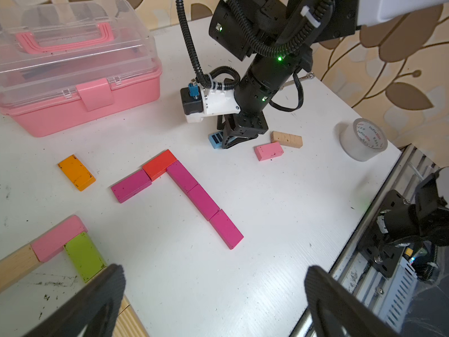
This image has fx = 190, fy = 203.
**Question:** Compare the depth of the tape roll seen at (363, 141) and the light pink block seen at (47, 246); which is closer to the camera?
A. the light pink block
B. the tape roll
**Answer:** A

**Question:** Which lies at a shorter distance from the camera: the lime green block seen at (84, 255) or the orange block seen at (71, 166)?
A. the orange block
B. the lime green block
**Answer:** B

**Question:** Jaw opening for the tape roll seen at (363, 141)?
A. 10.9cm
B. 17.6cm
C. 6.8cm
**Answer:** A

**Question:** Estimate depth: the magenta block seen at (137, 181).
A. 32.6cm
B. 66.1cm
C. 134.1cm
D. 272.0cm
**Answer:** A

